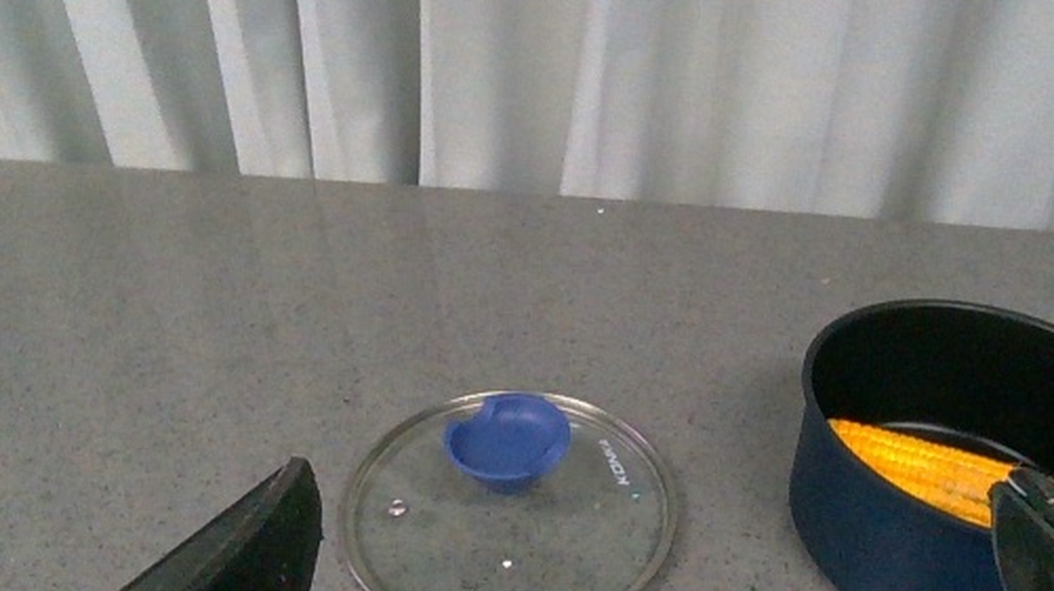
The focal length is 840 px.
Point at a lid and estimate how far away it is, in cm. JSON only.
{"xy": [510, 516], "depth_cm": 42.3}
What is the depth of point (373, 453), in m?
0.455
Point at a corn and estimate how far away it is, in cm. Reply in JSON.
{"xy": [947, 478], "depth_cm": 40.0}
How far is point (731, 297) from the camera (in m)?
0.610
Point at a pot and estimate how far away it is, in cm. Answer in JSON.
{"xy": [1000, 383], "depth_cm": 44.8}
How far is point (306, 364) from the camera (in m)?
0.534
